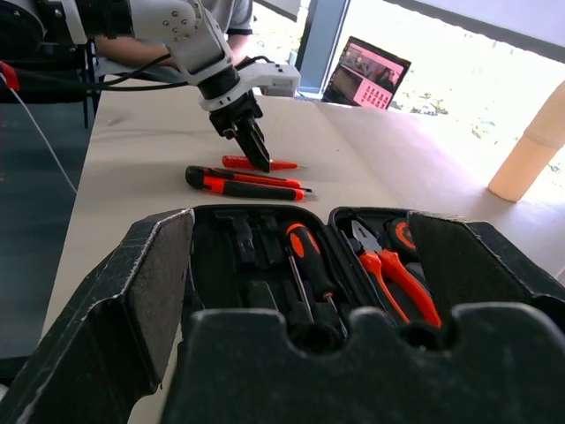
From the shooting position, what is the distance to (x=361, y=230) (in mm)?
357

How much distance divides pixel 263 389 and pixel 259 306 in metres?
0.23

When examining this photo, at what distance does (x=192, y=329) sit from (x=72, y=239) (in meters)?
0.32

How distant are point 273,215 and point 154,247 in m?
0.28

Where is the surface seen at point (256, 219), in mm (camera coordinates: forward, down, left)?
(344, 9, 22)

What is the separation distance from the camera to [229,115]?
16.54 inches

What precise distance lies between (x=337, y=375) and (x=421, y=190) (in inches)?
21.78

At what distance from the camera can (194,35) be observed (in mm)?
354

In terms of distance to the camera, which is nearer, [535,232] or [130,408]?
[130,408]

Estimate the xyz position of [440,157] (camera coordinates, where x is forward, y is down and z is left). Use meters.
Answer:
(0.672, -0.101, -0.315)

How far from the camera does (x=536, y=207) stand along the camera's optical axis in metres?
0.59

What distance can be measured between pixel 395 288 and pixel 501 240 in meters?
0.26

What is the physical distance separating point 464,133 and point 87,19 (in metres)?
0.83

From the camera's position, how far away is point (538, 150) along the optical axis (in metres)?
0.52

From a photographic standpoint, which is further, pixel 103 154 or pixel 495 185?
pixel 495 185

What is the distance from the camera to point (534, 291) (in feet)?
0.19

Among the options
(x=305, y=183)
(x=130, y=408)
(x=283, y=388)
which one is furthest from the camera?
(x=305, y=183)

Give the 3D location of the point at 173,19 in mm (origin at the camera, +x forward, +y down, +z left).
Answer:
(334, -184, 102)

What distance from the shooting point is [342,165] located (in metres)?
0.55

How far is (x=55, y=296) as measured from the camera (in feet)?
0.88

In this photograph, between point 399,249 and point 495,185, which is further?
point 495,185

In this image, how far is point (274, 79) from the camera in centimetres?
43.3

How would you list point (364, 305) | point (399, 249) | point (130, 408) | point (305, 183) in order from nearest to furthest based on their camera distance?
point (130, 408)
point (364, 305)
point (399, 249)
point (305, 183)
